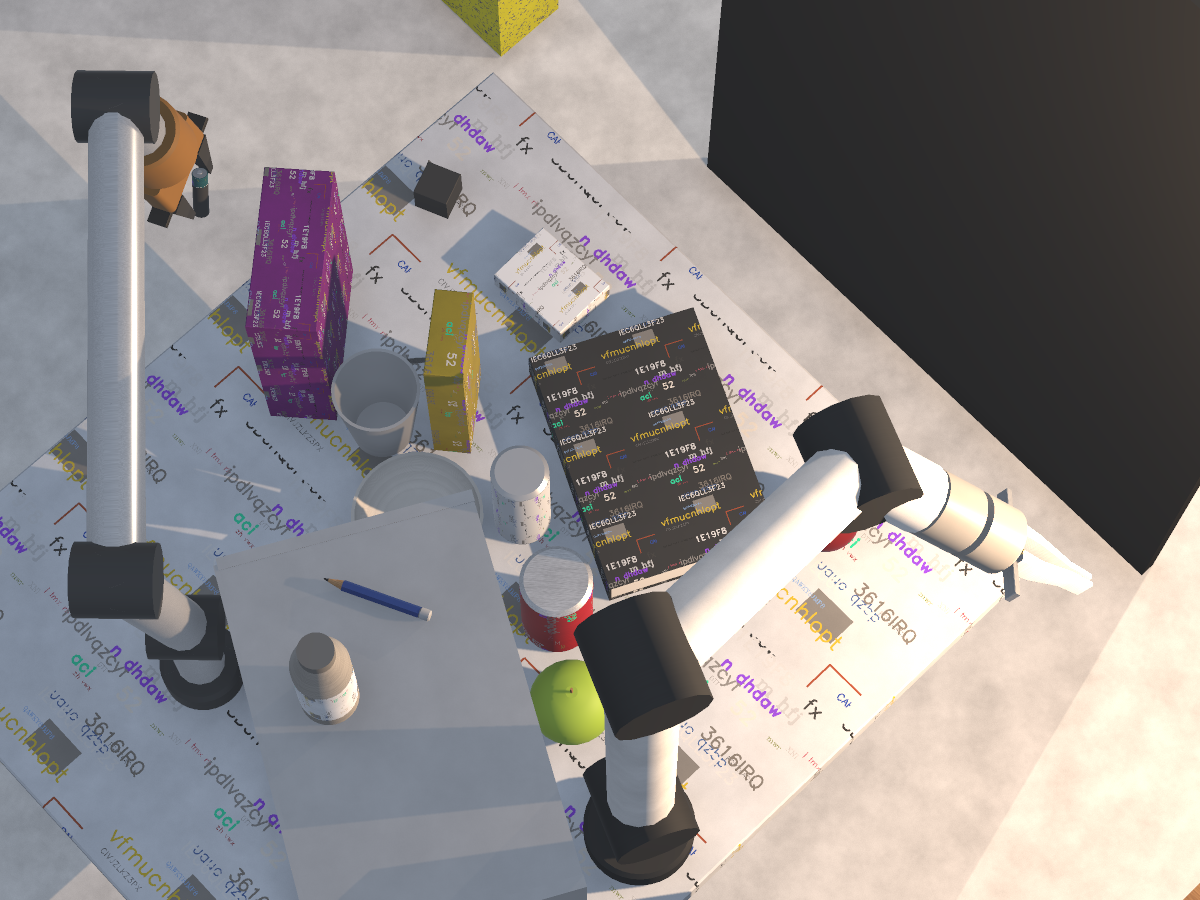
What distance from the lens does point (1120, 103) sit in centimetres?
276.0

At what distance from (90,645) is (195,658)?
0.636ft

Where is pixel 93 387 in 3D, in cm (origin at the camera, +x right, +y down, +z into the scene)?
(-38.7, -4.8, 227.6)

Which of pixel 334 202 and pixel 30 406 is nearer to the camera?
pixel 334 202

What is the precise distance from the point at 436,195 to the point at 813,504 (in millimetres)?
740

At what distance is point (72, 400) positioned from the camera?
11.888 ft

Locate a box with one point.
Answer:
(299, 292)

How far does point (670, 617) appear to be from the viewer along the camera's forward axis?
84.49 inches

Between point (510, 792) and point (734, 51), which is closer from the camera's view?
point (510, 792)

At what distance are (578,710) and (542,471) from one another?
216 mm

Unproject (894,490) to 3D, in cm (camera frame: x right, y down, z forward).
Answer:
(22.6, 3.1, 229.0)

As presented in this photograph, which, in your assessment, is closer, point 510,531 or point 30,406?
point 510,531

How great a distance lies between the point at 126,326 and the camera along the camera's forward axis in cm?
229.5

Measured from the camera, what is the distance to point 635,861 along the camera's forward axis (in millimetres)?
2591

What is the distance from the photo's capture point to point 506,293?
286.1 centimetres

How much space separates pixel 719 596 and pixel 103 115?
640 mm

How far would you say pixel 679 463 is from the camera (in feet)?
9.095

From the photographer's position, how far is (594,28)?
3797 mm
